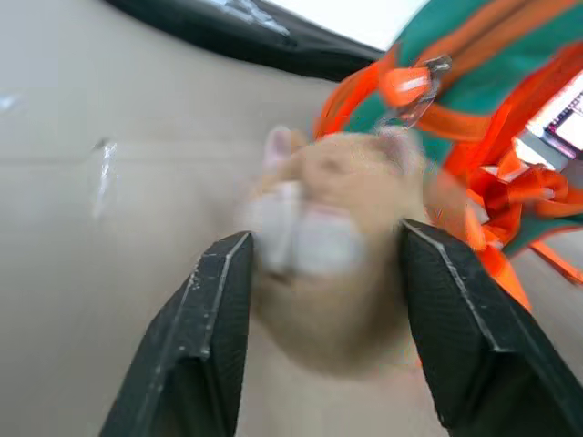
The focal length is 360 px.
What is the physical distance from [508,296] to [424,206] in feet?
0.154

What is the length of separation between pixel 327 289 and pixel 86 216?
0.443 feet

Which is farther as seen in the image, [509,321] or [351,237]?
[351,237]

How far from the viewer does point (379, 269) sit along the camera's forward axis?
0.092m

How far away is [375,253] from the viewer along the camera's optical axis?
0.091 m

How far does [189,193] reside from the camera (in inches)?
8.45

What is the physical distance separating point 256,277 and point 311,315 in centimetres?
1.8

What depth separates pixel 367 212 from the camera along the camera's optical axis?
9.3 cm

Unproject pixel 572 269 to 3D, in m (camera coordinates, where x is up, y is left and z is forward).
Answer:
(-0.052, -0.296, 0.373)

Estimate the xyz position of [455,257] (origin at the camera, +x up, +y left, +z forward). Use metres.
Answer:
(-0.008, -0.033, 0.072)

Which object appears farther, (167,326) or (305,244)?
(305,244)

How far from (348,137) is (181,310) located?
0.245 feet

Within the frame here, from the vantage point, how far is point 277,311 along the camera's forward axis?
0.096 meters

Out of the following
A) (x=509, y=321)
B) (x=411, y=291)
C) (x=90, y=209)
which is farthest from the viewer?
(x=90, y=209)

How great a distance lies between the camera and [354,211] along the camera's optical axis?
92 mm

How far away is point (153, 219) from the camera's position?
0.186m

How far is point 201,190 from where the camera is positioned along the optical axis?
0.220m

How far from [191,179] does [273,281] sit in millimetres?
148

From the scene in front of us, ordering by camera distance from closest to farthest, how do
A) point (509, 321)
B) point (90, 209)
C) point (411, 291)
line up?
point (509, 321) < point (411, 291) < point (90, 209)

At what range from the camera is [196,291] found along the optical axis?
6.8cm

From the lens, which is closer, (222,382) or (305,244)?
(222,382)

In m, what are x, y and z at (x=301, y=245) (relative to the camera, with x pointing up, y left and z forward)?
(-0.007, -0.002, 0.093)

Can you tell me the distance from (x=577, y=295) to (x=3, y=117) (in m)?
0.484
